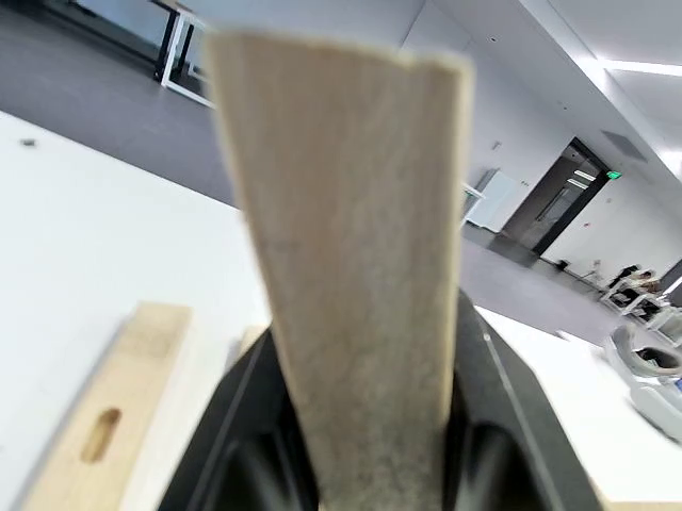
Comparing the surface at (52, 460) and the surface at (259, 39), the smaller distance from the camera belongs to the surface at (259, 39).
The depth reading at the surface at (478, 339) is 62 millimetres.
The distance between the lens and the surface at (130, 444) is 182 millimetres.
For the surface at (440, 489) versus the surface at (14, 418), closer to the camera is the surface at (440, 489).
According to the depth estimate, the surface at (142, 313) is 255 millimetres from the camera.
